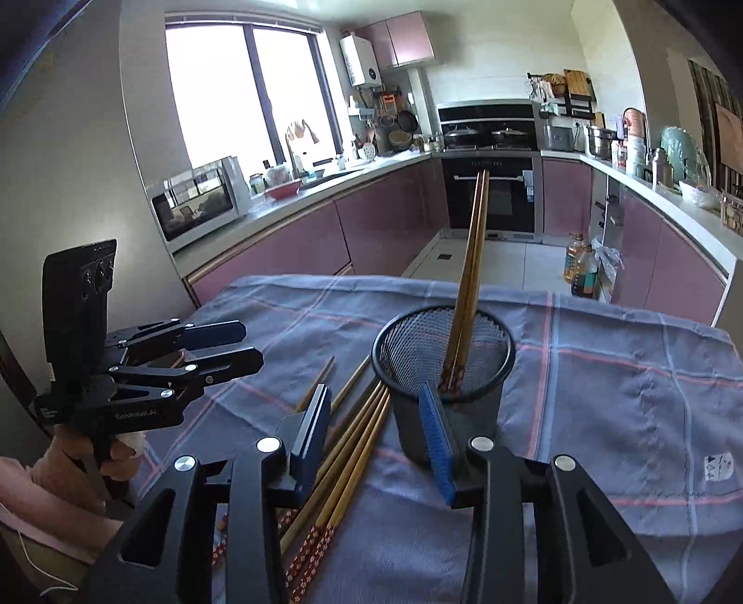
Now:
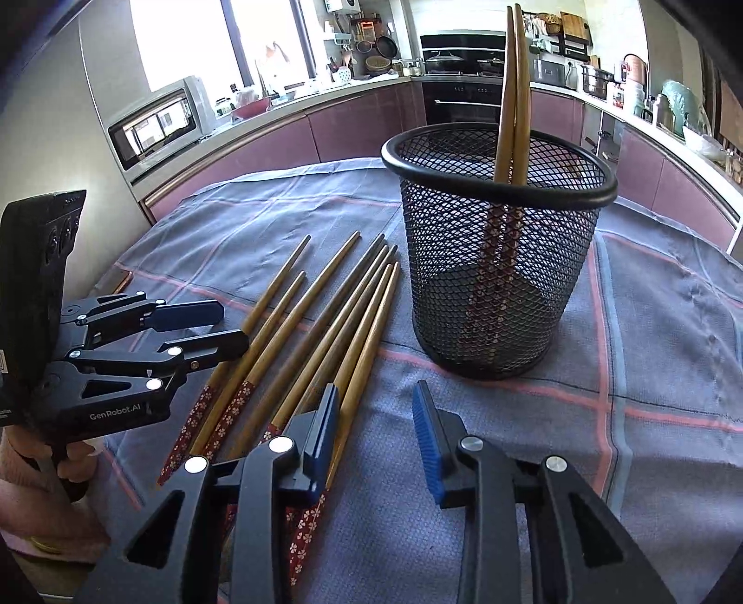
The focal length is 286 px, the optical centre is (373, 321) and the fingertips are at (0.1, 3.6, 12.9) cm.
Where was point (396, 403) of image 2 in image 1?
[382, 481]
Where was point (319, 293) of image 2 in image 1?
[339, 405]
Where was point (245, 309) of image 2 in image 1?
[286, 410]
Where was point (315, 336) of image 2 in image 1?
[334, 438]
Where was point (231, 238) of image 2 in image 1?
[272, 346]
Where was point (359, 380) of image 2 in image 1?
[360, 467]
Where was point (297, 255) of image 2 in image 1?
[324, 373]
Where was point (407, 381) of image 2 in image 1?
[391, 469]
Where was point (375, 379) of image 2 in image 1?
[370, 466]
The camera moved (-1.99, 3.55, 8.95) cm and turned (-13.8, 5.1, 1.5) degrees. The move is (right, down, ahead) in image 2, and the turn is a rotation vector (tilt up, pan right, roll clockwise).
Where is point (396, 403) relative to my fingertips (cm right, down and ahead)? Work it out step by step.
Match in image 1: (382, 481)
Lens distortion: large, but it has little effect on this depth
Without the rotation = (382, 481) rotated by (13.8, -5.1, -1.5) degrees = (360, 400)
Disparity in x = 360 - 396 = -36 px
Pixels from centre = 360 - 373 = -13 px
Depth = (focal length × move right - pixels from centre × move ahead) / disparity = (286 × (-1.99) - (-13) × 8.95) / (-36) = (-569.14 - (-116.35)) / (-36) = -452.79 / (-36) = 12.6 cm
Right of the camera ≈ 1.0 cm
Down from the camera ≈ 3.8 cm
Offset = (right, down, depth) - fingertips = (1.0, 3.8, 12.6) - (0.1, 3.6, 12.9) = (0.9, 0.2, -0.3) cm
Would the fingertips close on that exact spot? yes
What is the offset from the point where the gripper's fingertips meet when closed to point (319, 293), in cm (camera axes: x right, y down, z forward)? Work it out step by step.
Match in image 1: (339, 405)
Lens distortion: too large to triangulate
Estimated depth ≈ 18.7 cm
Right of the camera = (x - centre x) × depth / focal length = (319 - 373) × 18.7 / 286 = -3.5 cm
Down from the camera = (y - centre y) × depth / focal length = (293 - 321) × 18.7 / 286 = -1.8 cm
Offset = (right, down, depth) - fingertips = (-3.5, -1.8, 18.7) - (0.1, 3.6, 12.9) = (-3.6, -5.4, 5.8) cm
Would the fingertips close on that exact spot? no
